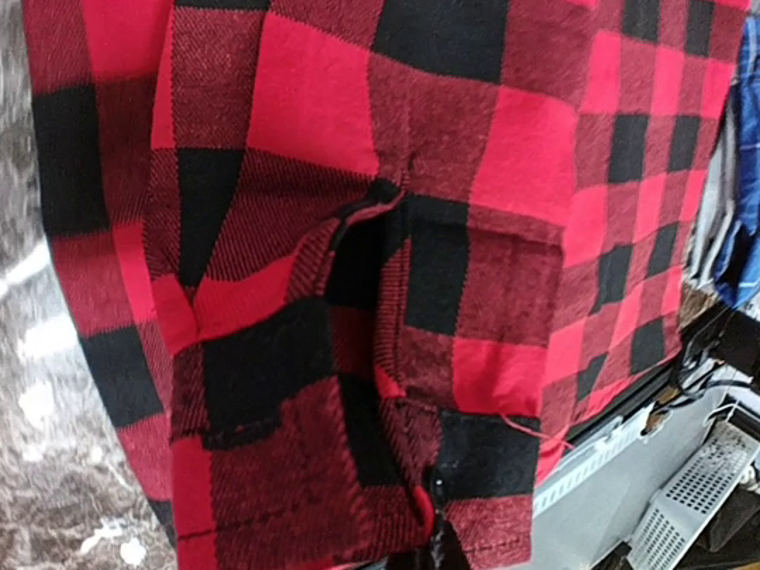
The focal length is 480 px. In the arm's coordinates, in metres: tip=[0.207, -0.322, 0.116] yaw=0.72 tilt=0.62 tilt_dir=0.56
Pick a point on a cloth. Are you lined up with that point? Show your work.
Cloth: at (369, 194)
Where the gripper would land, going straight down: (261, 327)
Error right in the image ≈ 0.028 m
Error up in the image ≈ 0.051 m
Image right, in the arm's axes = (cos(yaw), sin(yaw)) = (cos(0.72), sin(0.72)) = (0.752, 0.659)
Image up, in the arm's axes = (-sin(yaw), cos(yaw)) = (-0.659, 0.752)
Move = error right × image right + error up × image up = 0.028 × (0.752, 0.659) + 0.051 × (-0.659, 0.752) = (-0.013, 0.057) m
New position = tip + move = (0.207, -0.322) + (-0.013, 0.057) = (0.194, -0.265) m
Length of the move = √((-0.013)² + 0.057²) = 0.058 m
Lined up (within 0.02 m)? 0.058 ≥ 0.02, so no
